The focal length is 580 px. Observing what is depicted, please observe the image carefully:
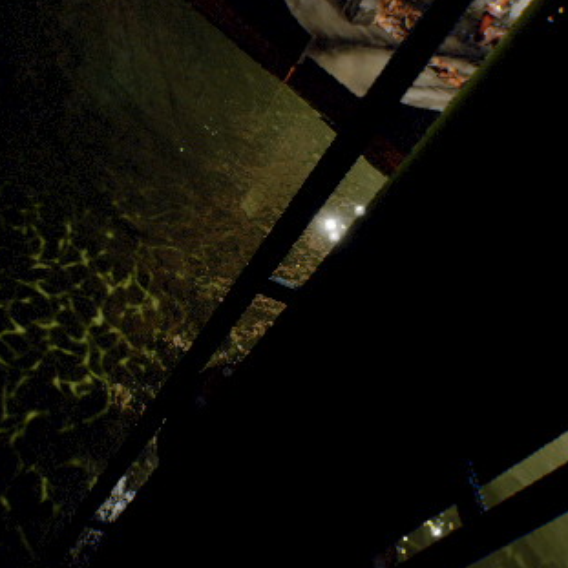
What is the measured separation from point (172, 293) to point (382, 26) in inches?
352

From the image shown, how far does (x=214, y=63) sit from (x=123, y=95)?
125 inches

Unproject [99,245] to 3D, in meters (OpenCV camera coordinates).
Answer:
(-3.98, -0.83, 11.93)

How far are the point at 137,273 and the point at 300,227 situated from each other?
407 inches

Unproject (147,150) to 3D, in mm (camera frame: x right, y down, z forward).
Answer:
(-3520, -3393, 14179)

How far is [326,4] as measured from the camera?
12873 mm

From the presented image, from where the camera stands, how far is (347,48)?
41.4ft

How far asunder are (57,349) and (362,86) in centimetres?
772

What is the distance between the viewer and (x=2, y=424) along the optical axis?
8.18 metres

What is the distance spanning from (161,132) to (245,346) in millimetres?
6130

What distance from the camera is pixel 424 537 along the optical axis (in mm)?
11005

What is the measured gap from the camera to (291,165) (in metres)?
12.8

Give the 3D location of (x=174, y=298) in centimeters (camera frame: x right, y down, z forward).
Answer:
(-234, 28, 1193)

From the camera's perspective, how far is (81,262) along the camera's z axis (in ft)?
37.5

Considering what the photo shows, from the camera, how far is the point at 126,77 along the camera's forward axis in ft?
48.6

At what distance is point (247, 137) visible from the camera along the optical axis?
513 inches

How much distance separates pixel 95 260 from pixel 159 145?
4.15m

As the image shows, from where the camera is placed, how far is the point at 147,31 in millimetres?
14016
